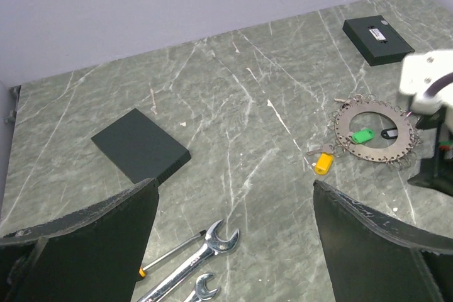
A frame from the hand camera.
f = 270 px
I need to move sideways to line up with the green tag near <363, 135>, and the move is 21.9 centimetres right.
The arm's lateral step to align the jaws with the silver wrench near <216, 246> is 3.7 centimetres left.
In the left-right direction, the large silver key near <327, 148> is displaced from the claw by 15.0 centimetres right.
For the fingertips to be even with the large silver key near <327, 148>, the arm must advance 23.4 centimetres.
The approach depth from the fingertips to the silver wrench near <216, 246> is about 5.9 centimetres.
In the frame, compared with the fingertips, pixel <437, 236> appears lower.
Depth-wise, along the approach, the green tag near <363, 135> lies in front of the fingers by 25.7 centimetres.
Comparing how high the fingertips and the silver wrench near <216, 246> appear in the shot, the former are higher.
